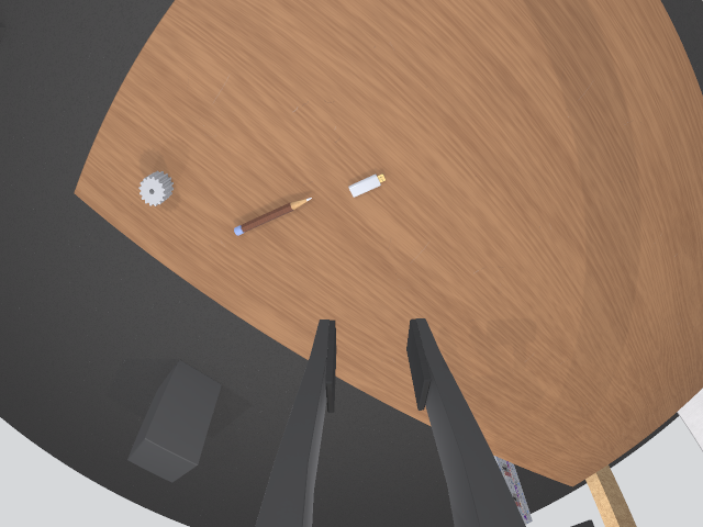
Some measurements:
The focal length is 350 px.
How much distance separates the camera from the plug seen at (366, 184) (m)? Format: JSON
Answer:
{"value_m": 0.366}
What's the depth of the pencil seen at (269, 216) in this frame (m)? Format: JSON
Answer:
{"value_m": 0.378}
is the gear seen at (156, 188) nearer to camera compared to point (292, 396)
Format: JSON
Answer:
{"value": true}
